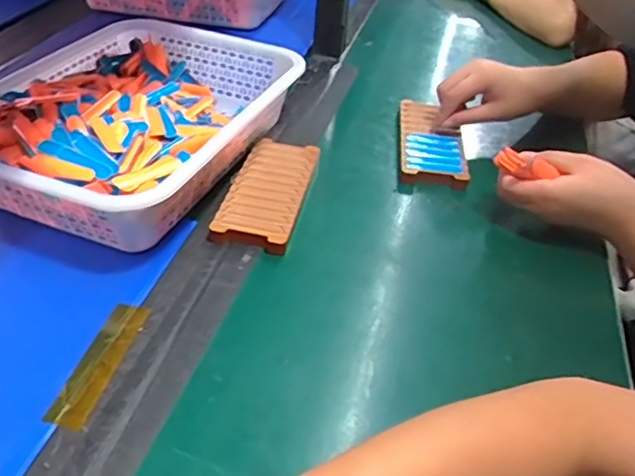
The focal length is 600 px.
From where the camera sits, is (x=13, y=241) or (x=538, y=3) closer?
(x=13, y=241)

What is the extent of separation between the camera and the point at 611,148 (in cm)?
124.4

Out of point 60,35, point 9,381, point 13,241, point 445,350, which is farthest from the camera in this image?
point 60,35

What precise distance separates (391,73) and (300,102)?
0.556 feet

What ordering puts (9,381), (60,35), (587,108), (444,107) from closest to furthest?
(9,381), (444,107), (587,108), (60,35)

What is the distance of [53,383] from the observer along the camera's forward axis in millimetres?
425

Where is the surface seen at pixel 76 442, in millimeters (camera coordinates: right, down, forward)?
(-158, 134, 387)

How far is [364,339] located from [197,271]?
0.158 metres

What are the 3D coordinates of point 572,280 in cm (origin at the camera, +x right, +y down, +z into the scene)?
(24.4, 4.0, 58.3)

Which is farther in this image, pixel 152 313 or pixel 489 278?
pixel 489 278

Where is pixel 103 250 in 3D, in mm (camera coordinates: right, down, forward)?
(-191, 11, 527)

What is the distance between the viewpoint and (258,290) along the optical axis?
509mm

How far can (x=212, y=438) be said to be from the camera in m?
0.401

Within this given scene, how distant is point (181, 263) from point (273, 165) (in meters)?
0.167

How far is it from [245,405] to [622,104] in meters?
0.646

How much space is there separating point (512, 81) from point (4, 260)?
585 mm

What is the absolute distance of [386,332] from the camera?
1.573 feet

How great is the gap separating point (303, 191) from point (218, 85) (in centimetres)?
23.6

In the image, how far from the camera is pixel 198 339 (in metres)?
0.460

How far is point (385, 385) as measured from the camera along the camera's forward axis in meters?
0.444

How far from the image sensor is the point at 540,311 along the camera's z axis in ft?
1.779

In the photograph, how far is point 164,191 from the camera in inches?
19.16
